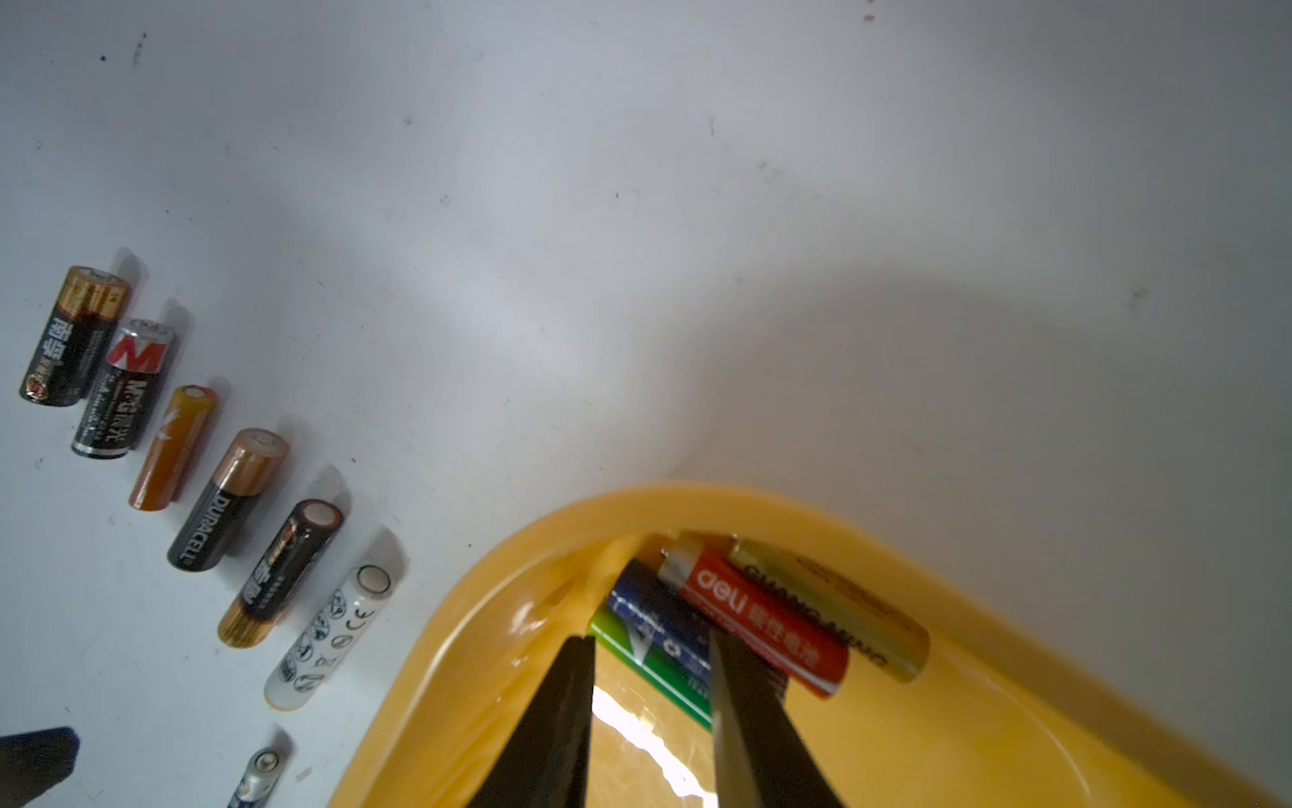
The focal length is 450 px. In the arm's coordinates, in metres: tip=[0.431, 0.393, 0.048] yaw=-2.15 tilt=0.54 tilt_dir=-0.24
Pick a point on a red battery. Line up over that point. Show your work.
Red battery: at (747, 610)
Where the gripper would land: (658, 628)
Gap right in the picture: about 0.021 m
Gap up in the picture: about 0.006 m
Picture right, in the arm's axes = (cos(yaw), sin(yaw)) = (cos(-2.15), sin(-2.15)) = (-0.547, -0.837)
Picture up, in the arm's axes = (-sin(yaw), cos(yaw)) = (0.837, -0.547)
Move = gap right * picture right + gap up * picture up = 0.021 * (-0.547, -0.837) + 0.006 * (0.837, -0.547) = (-0.006, -0.021) m
New position = tip + move = (0.431, 0.393) + (-0.006, -0.021) = (0.425, 0.372) m
Length of the move = sqrt((-0.006)^2 + (-0.021)^2) = 0.022 m
Already lined up (within 0.02 m)? 0.022 >= 0.02, so no
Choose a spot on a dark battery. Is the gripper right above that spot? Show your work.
Dark battery: at (128, 380)
Where the gripper would land: (658, 628)
Gap right in the picture: about -0.181 m
Gap up in the picture: about 0.060 m
Picture right, in the arm's axes = (cos(yaw), sin(yaw)) = (cos(-2.15), sin(-2.15)) = (-0.547, -0.837)
Picture up, in the arm's axes = (-sin(yaw), cos(yaw)) = (0.837, -0.547)
Move = gap right * picture right + gap up * picture up = -0.181 * (-0.547, -0.837) + 0.060 * (0.837, -0.547) = (0.149, 0.119) m
New position = tip + move = (0.431, 0.393) + (0.149, 0.119) = (0.580, 0.512) m
Length of the move = sqrt(0.149^2 + 0.119^2) = 0.191 m
Lined up (within 0.02 m)? 0.191 >= 0.02, so no
